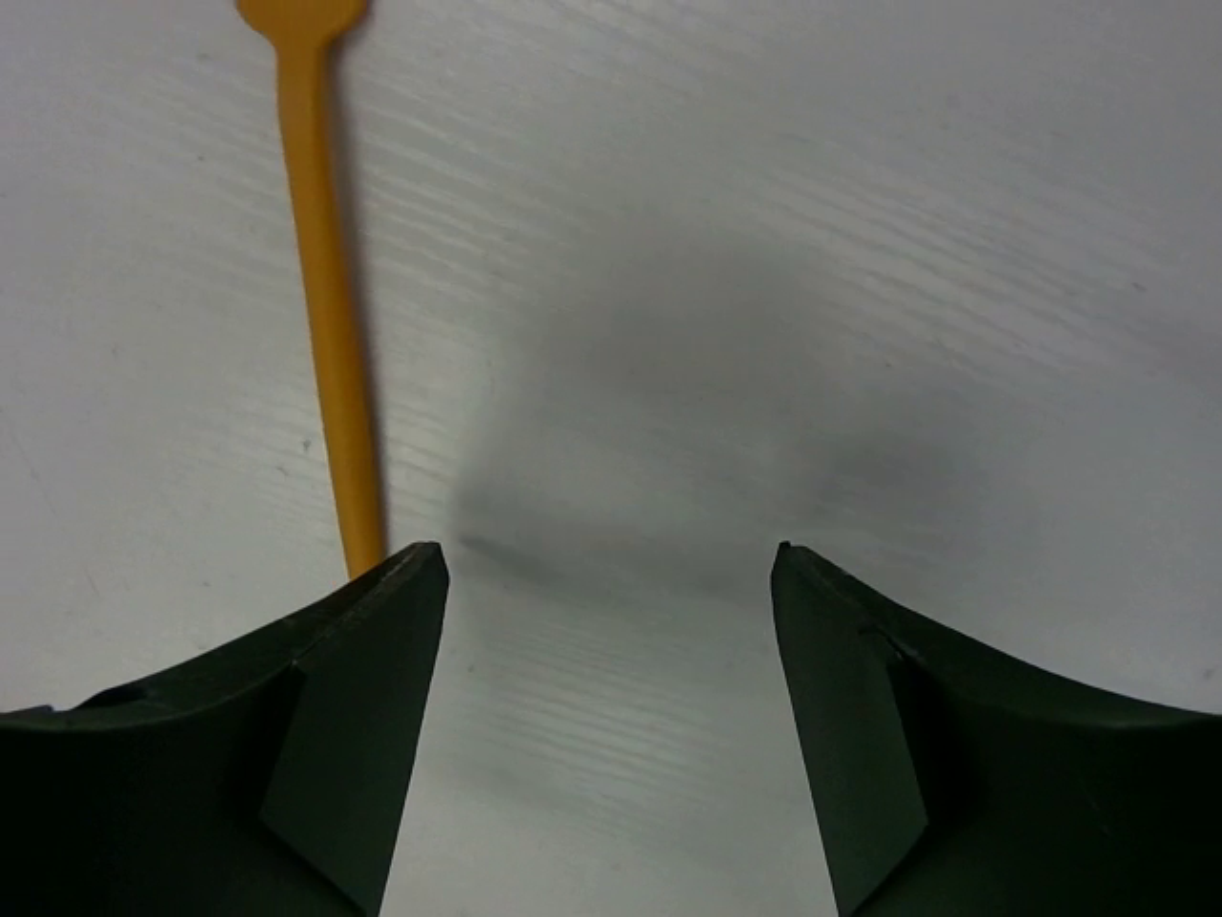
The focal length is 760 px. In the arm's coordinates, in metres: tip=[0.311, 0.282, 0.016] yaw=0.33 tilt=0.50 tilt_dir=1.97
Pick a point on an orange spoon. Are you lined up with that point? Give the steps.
Orange spoon: at (350, 438)
Spot straight below the gripper: (607, 537)
Gap right in the image ~ -0.050 m
Gap up in the image ~ 0.023 m
Image right, in the arm's axes = (cos(yaw), sin(yaw)) = (cos(0.33), sin(0.33)) = (0.946, 0.324)
Image up, in the arm's axes = (-sin(yaw), cos(yaw)) = (-0.324, 0.946)
Move = gap right * image right + gap up * image up = -0.050 * (0.946, 0.324) + 0.023 * (-0.324, 0.946) = (-0.055, 0.006) m
Goal = tip + move = (0.311, 0.282) + (-0.055, 0.006) = (0.256, 0.288) m
Length of the move = sqrt((-0.055)**2 + 0.006**2) = 0.055 m
Lined up (within 0.02 m)? 0.055 >= 0.02, so no
